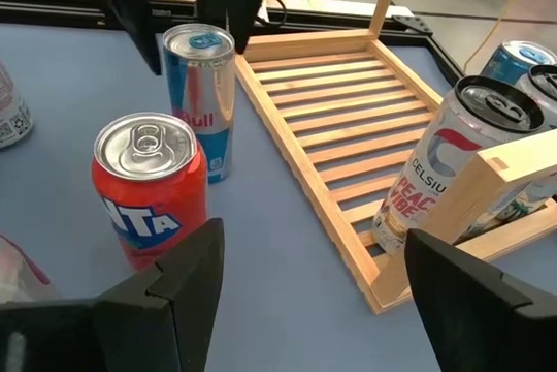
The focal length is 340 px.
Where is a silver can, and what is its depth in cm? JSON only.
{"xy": [489, 115], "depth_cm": 19.6}
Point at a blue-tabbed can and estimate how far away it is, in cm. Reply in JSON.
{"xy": [517, 56], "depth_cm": 30.4}
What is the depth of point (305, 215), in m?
0.327
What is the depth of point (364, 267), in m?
0.278
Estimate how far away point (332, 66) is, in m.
0.512
